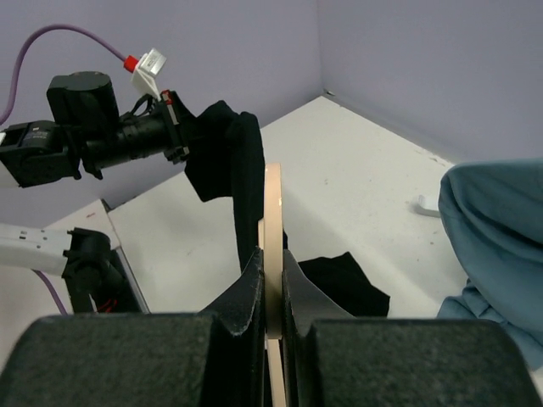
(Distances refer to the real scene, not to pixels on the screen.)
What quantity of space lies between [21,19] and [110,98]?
0.357 meters

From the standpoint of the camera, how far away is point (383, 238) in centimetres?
64.5

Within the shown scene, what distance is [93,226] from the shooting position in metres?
0.790

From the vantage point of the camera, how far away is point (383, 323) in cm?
3.4

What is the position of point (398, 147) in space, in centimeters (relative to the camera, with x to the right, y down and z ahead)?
(29.3, -14.8, 81.2)

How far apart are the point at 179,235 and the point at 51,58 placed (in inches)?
16.71

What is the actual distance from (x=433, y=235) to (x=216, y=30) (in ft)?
2.180

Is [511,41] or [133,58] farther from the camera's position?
[511,41]

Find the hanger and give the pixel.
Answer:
(271,220)

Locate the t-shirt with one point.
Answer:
[238,170]

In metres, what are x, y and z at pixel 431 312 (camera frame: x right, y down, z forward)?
(0.247, 0.168, 0.535)

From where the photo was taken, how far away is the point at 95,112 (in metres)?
0.403

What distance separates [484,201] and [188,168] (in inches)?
15.95

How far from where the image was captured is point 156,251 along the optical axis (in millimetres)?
719

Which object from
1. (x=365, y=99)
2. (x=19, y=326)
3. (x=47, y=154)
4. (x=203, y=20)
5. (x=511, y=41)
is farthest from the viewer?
(x=365, y=99)

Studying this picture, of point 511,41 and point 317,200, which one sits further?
point 317,200

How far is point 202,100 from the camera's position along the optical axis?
0.862 metres

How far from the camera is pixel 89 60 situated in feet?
2.207

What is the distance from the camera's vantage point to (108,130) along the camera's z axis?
0.424m
